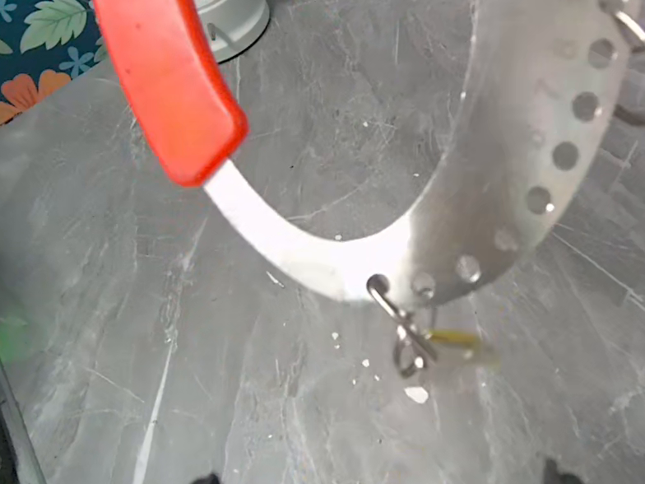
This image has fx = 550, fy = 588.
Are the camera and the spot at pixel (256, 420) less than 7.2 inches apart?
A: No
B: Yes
A: No

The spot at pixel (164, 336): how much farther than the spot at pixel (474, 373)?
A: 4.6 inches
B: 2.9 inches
B: 2.9 inches

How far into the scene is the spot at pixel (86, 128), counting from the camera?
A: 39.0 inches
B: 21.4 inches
B: 21.4 inches

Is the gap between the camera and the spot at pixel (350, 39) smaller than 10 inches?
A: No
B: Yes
A: No

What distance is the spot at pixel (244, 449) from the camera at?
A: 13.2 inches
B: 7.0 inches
A: 13.2 inches

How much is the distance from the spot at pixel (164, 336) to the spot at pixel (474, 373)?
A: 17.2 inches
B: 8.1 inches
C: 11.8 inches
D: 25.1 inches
B: 8.1 inches

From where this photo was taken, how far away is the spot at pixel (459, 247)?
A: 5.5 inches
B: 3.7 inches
B: 3.7 inches

